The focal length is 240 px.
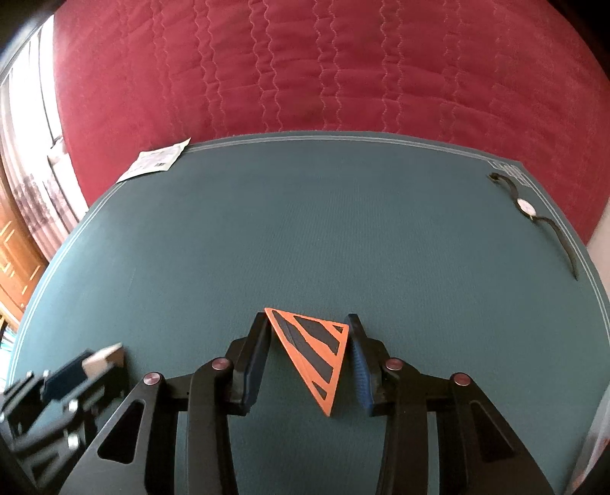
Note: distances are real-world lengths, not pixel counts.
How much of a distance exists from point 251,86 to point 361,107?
0.18 meters

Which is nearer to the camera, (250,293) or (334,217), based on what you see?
(250,293)

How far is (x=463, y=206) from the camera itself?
0.645ft

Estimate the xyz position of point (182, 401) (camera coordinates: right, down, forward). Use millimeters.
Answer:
(-43, 50, 63)

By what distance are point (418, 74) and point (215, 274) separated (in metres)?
0.39

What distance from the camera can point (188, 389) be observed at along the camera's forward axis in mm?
67

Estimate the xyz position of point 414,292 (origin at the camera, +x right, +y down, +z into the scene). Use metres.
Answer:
(0.071, 0.022, 0.141)

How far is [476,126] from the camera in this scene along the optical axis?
0.28m

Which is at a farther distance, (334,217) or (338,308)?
(334,217)

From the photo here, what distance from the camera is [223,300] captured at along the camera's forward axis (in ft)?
0.49

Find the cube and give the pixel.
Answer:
(103,358)

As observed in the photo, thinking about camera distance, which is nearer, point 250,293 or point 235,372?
point 235,372

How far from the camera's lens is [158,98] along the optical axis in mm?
315

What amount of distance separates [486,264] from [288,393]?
172mm

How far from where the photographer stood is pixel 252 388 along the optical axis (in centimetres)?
7.5

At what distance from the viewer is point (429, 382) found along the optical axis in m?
0.07

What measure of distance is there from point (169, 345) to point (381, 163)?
0.28 m

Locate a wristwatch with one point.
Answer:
(526, 208)

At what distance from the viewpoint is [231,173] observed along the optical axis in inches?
10.56
